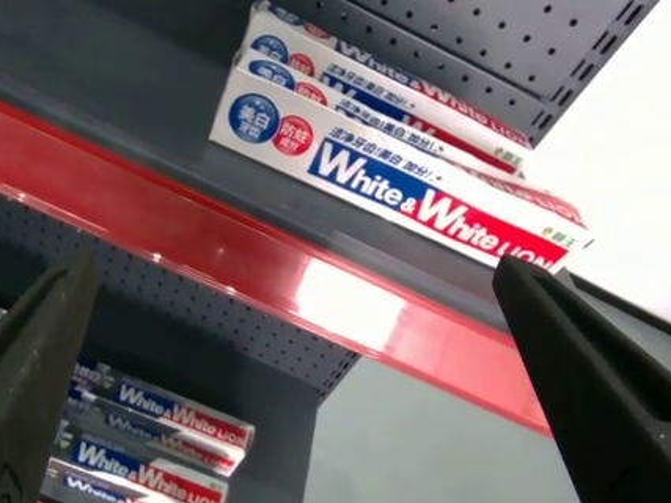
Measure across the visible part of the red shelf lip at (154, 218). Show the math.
True size ≈ 4.1 cm
Endpoints: (138, 255), (172, 179)
Size in the image = √((172 - 138)² + (255 - 179)²) = 83 px
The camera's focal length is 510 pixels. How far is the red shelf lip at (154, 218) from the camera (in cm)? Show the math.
Depth = focal length × true size / size in the image = 510 × 4.1 / 83 = 25.2 cm
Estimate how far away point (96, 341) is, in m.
0.65
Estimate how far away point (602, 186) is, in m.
2.11
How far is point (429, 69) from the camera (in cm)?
46.3
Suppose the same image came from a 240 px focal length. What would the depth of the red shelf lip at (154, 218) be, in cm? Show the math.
Depth = focal length × true size / size in the image = 240 × 4.1 / 83 = 11.9 cm
